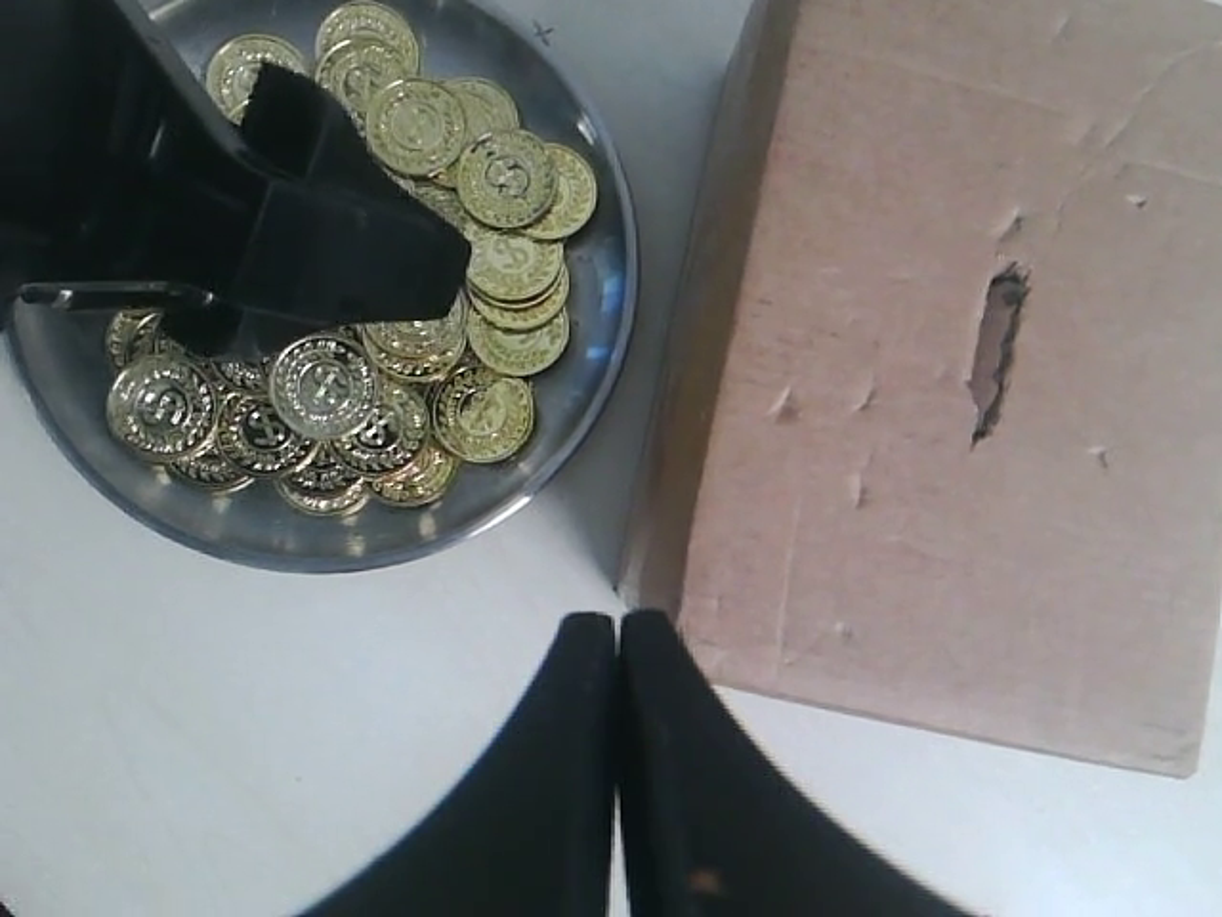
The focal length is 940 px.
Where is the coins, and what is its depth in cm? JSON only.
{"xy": [480, 287], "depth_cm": 31.5}
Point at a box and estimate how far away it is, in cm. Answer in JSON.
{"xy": [955, 383], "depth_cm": 23.2}
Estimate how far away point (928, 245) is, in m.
0.23
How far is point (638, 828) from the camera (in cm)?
9.1
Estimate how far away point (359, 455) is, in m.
0.31
